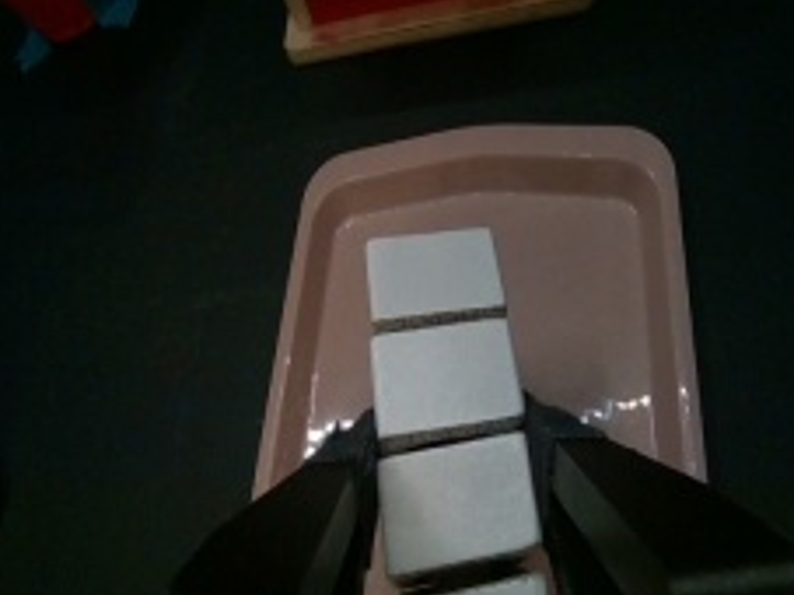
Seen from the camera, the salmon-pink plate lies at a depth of 199 millimeters.
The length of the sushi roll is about 34 millimeters.
